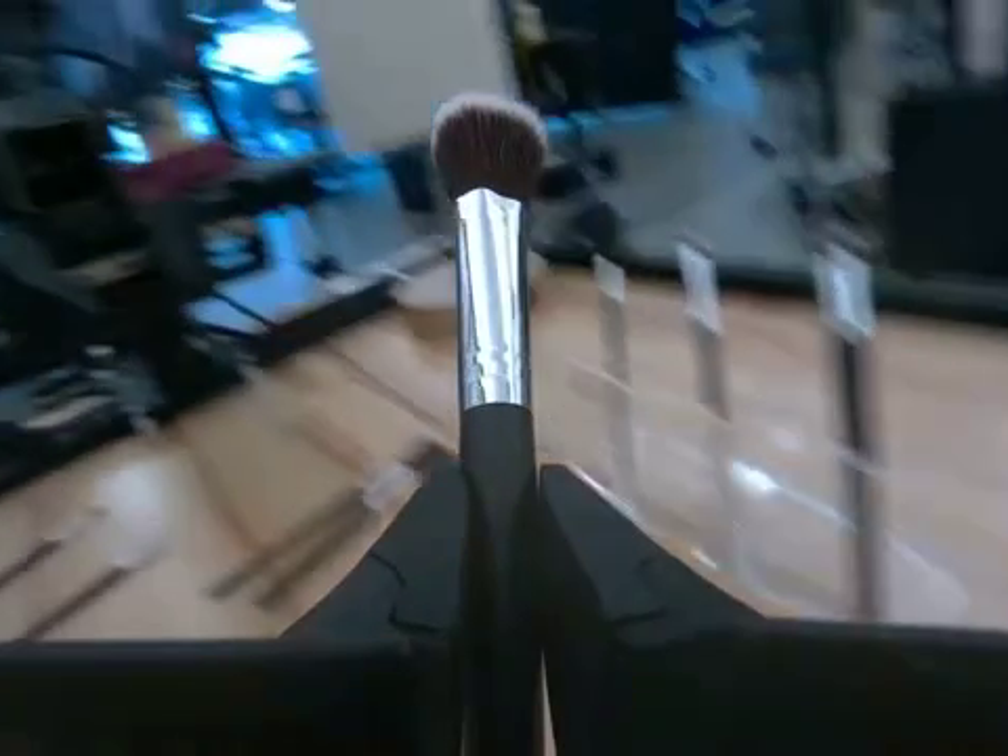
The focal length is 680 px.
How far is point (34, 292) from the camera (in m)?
0.308
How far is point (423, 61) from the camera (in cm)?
50.5
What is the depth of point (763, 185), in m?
3.394
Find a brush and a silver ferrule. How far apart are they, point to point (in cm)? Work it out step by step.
Brush: at (488, 137), depth ≈ 12.1 cm
Silver ferrule: at (494, 265), depth ≈ 11.3 cm
Offset across the image ≈ 2.4 cm
Depth offset = 12.1 - 11.3 = 0.8 cm
Total distance = √(offset across the image² + depth offset²) = √(2.4² + 0.8²) = 2.5 cm
